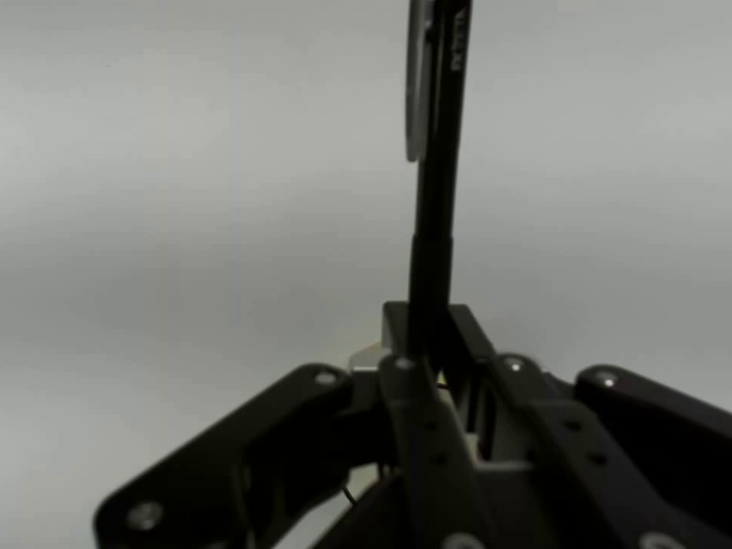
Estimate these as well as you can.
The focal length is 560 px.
- Say how far the surface at <509, 244> is from the surface at <59, 332>. In centimetres, please.
- 31.3 centimetres
- From the viewpoint of this shot, is the surface at <242, 416> under 7 centimetres away?
- no
- What is the distance between the camera and the surface at <59, 332> (centimetres)?
- 37.0 centimetres
- What distance is the surface at <351, 28> from the camera at (centimetres)?
- 34.2 centimetres
- Could you estimate how far the surface at <268, 124> is from the camera (centimetres)?
- 35.1 centimetres
- What depth does the camera see the surface at <563, 33> at (centimetres)?
- 35.7 centimetres
- Guess how far the surface at <126, 370> is from the lens. In centimetres, please.
- 38.2 centimetres
- What distance separates the surface at <509, 244> from the camera (centimetres)?
- 38.8 centimetres
